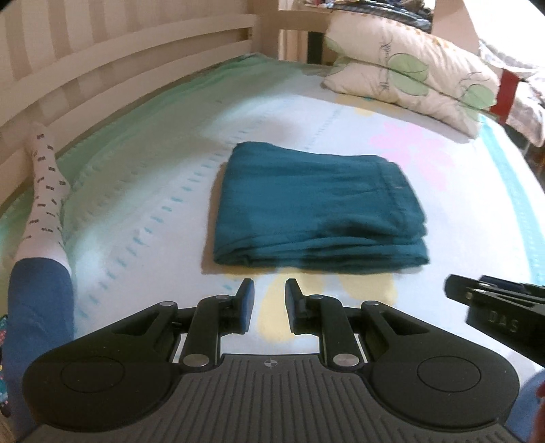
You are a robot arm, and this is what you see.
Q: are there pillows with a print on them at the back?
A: yes, there are printed pillows at the back.
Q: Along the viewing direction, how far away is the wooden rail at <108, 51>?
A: Approximately 0.455 metres
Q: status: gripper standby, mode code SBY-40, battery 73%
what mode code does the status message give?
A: the mode code is SBY-40.
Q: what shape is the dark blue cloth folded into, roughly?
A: it's folded into a rough rectangle.
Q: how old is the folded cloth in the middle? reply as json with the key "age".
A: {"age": "can't tell from the photo"}
